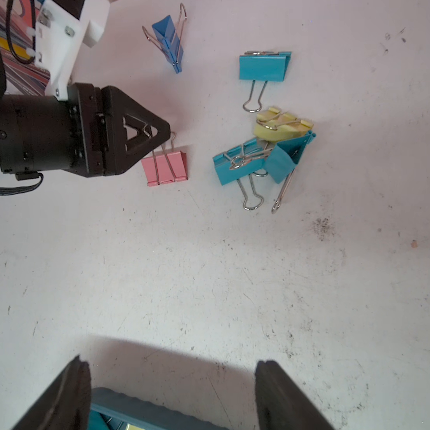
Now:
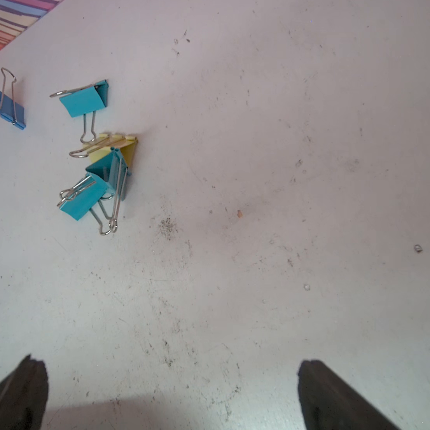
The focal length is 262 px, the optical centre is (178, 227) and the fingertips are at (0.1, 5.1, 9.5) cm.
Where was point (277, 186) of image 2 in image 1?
out of view
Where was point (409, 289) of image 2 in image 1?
out of view
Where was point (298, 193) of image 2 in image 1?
out of view
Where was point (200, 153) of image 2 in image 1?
[384, 167]
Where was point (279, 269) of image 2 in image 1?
out of view
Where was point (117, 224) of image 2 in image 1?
[264, 204]
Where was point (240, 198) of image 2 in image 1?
[419, 229]
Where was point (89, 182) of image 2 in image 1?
[266, 154]
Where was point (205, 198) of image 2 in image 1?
[376, 214]
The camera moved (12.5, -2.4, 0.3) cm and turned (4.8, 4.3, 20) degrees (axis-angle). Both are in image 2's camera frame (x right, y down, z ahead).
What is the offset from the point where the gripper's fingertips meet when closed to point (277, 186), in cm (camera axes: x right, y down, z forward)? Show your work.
Same point in image 1: out of view, so can't triangulate
Depth by eye: about 23.0 cm
Right of the camera: about 8.7 cm
Down from the camera: about -3.4 cm
Offset = (right, down, depth) - fingertips = (8.7, -3.4, 23.0) - (0.1, 5.1, 9.5) = (8.6, -8.5, 13.5) cm
Would closing now pinch that exact spot? no
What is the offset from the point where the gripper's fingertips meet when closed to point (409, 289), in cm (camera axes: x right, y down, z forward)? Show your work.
Same point in image 1: out of view, so can't triangulate
Depth by eye: about 18.6 cm
Right of the camera: about 16.5 cm
Down from the camera: about 4.1 cm
Offset = (right, down, depth) - fingertips = (16.5, 4.1, 18.6) - (0.1, 5.1, 9.5) = (16.4, -1.0, 9.1) cm
Would closing now pinch that exact spot? no
